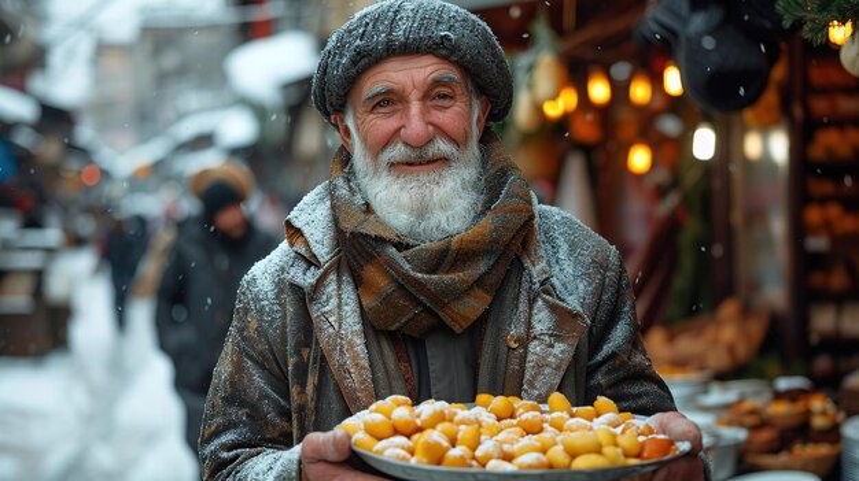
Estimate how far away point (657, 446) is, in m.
2.13
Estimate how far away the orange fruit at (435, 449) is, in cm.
206.2
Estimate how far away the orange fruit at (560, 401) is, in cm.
233.8
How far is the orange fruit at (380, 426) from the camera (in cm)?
215.8
